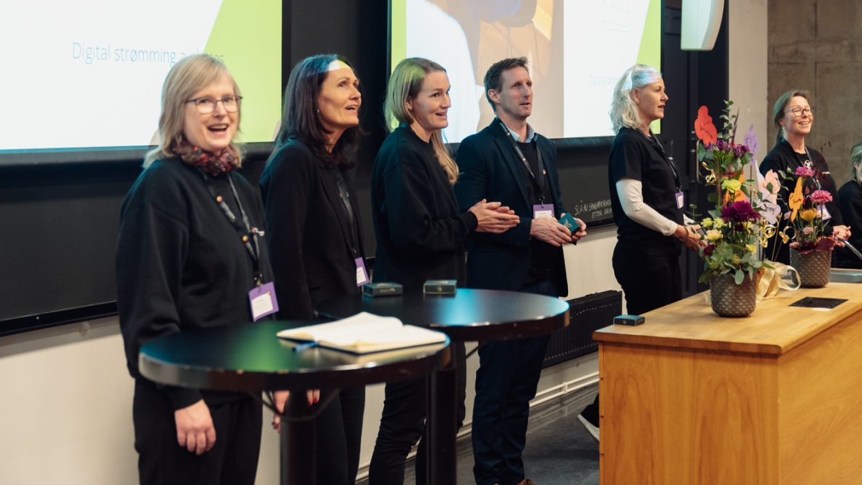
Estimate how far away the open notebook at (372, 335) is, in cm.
198.6
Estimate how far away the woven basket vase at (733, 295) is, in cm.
348.8
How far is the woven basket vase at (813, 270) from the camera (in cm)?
423.0
